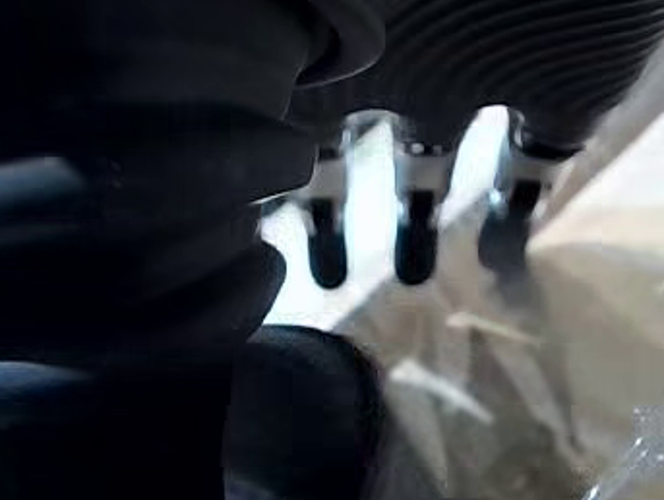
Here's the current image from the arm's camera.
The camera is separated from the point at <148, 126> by five centimetres.
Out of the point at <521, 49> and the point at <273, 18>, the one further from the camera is the point at <521, 49>.
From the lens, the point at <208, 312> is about six centimetres away.
